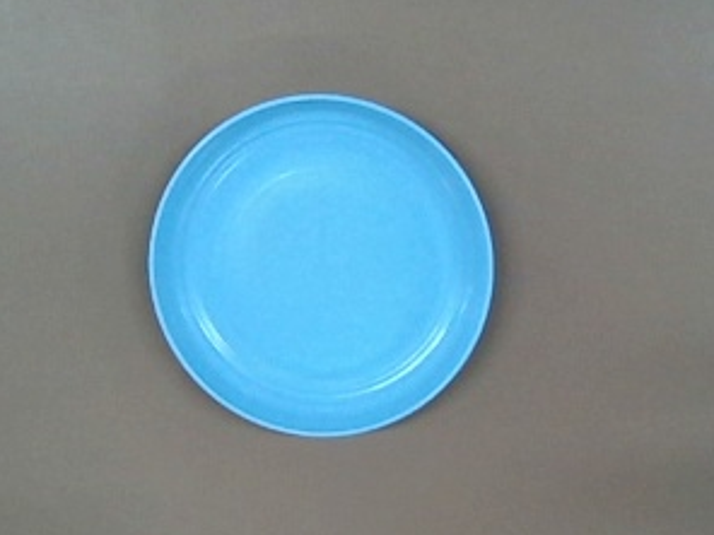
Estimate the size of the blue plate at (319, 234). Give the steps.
True span: about 20.0 cm
Edges: (150, 265), (493, 265)
Span in pixels = 493 - 150 = 343 px
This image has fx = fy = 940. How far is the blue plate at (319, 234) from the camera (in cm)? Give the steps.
Depth = focal length * true span / span in pixels = 940 * 20.0 / 343 = 54.8 cm
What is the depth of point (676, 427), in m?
0.581
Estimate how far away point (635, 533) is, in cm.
59.6
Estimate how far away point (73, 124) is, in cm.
55.2
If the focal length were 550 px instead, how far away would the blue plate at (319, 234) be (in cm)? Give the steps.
Depth = focal length * true span / span in pixels = 550 * 20.0 / 343 = 32.1 cm
